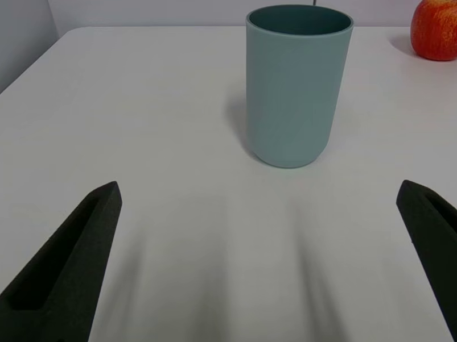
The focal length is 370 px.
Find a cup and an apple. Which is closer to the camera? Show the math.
Cup: at (298, 84), depth ≈ 24.0 cm
Apple: at (448, 27), depth ≈ 42.5 cm
Depths: 24.0 < 42.5
Answer: cup
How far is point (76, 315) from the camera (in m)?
0.083
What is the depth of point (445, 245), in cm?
9.6
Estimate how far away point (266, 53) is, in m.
0.232
